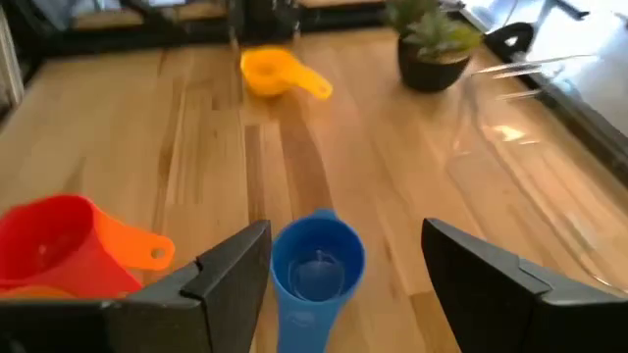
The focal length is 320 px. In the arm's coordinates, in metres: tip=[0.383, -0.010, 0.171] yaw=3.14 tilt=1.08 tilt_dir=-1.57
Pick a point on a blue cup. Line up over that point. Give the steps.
Blue cup: at (317, 259)
Going straight down, the gripper lands: below the picture
Offset right in the picture ≈ -0.015 m
Offset up in the picture ≈ 0.078 m
Picture right, in the arm's axes = (cos(yaw), sin(yaw)) = (cos(3.14), sin(3.14)) = (-1.000, 0.002)
Picture up, in the arm's axes = (-sin(yaw), cos(yaw)) = (-0.002, -1.000)
Move = offset right × picture right + offset up × picture up = -0.015 × (-1.000, 0.002) + 0.078 × (-0.002, -1.000) = (0.015, -0.078) m
Target = tip + move = (0.383, -0.010) + (0.015, -0.078) = (0.398, -0.088) m
Length of the move = √(0.015² + (-0.078)²) = 0.079 m
Lined up before moving (within 0.02 m)? 0.079 ≥ 0.02, so no
